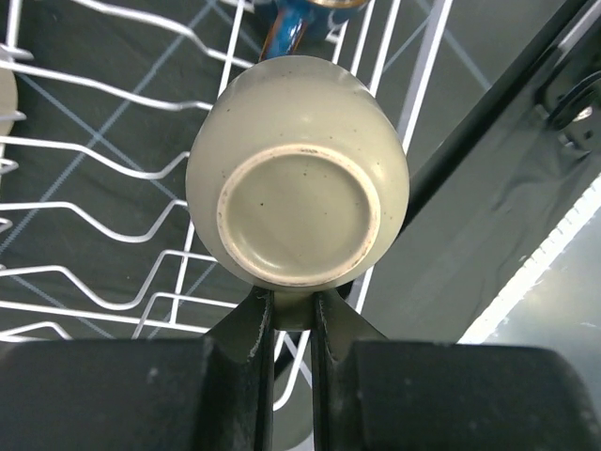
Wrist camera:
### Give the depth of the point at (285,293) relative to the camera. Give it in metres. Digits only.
0.108

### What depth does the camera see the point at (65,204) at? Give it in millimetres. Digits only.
231

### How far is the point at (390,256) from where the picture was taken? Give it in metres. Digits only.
0.283

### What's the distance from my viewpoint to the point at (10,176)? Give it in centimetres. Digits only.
22.2

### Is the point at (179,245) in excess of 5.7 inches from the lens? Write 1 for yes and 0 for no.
1

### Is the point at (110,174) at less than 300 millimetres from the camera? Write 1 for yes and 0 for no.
1

